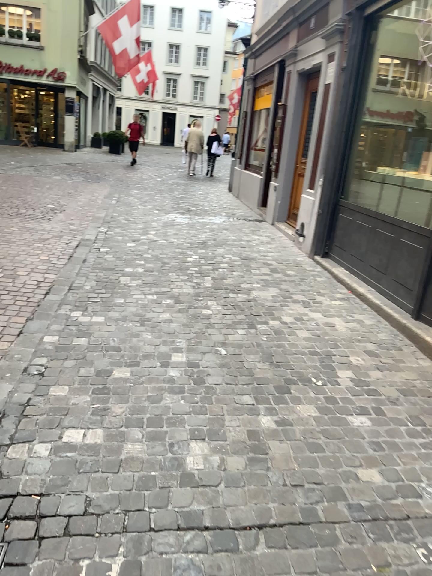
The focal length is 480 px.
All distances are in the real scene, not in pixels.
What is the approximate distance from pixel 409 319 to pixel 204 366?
186cm

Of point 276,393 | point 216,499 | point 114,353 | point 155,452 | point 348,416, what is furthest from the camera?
point 114,353

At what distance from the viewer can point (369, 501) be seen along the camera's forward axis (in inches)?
76.7

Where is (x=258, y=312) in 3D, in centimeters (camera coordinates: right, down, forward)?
(36, 25, 393)

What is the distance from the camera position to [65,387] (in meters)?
2.62

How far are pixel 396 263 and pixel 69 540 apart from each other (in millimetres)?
3334

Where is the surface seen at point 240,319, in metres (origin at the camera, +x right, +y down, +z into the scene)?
(0.20, 0.30, 3.77)

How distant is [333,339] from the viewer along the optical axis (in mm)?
3537

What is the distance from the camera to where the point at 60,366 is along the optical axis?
2838 millimetres

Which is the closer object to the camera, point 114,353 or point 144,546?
point 144,546

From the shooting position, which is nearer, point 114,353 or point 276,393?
point 276,393

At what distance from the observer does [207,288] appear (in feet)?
14.5

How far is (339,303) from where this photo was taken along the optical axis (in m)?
4.28

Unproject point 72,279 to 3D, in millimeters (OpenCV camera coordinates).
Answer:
(-1300, -24, 4352)

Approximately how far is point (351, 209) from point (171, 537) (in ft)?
12.6

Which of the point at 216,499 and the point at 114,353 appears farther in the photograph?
the point at 114,353

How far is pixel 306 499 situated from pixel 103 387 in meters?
1.25

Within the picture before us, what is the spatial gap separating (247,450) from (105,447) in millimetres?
646

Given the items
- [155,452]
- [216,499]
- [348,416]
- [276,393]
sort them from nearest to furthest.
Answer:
[216,499] → [155,452] → [348,416] → [276,393]

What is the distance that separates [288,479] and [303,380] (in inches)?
36.7

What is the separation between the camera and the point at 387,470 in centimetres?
215

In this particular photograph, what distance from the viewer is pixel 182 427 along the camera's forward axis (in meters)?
2.35

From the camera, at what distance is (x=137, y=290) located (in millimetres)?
4223
